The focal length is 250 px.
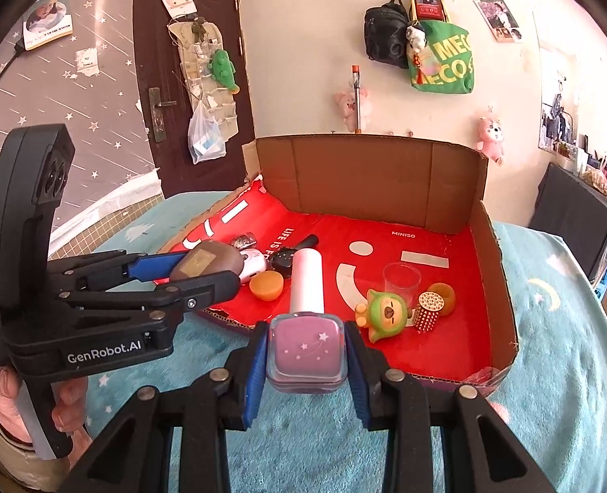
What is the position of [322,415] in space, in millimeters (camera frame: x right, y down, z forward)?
(15, 130, 161)

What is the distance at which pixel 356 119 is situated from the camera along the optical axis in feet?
3.838

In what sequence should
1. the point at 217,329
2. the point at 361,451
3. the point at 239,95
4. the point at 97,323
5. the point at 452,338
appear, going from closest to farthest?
the point at 97,323 < the point at 361,451 < the point at 452,338 < the point at 217,329 < the point at 239,95

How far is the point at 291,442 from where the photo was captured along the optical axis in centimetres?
14.4

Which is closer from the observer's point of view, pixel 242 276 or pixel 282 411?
pixel 282 411

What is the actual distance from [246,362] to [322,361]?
0.032m

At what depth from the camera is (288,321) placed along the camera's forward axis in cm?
11.0

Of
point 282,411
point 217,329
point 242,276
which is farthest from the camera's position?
point 242,276

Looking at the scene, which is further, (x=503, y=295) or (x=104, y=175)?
(x=104, y=175)

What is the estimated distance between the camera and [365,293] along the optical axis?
26.3cm

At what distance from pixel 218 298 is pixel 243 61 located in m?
1.672

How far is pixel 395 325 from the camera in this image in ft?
0.641

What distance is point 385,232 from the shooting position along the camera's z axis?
0.362 metres

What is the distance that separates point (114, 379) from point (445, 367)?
1.087ft

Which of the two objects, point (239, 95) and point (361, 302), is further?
point (239, 95)

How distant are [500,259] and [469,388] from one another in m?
0.167

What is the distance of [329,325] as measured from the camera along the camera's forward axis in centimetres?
10.8

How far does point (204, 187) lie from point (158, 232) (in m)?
0.836

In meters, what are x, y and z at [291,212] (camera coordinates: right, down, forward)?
(-0.021, -0.060, 0.443)

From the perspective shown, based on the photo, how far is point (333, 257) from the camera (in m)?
0.319

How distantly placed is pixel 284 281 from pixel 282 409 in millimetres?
150

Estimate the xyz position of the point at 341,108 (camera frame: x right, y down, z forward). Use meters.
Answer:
(0.199, -0.745, 1.190)

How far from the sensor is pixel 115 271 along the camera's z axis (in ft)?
0.459
